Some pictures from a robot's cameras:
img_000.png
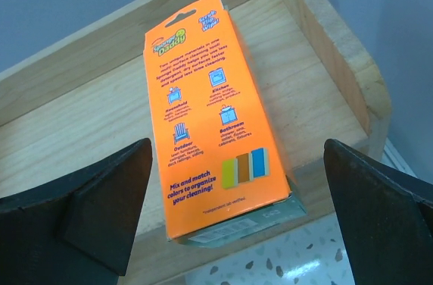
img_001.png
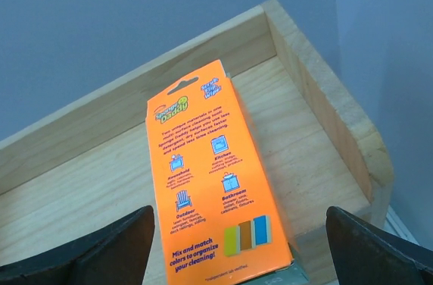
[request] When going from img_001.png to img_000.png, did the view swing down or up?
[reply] Down
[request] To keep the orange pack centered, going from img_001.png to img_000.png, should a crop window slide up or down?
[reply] Up
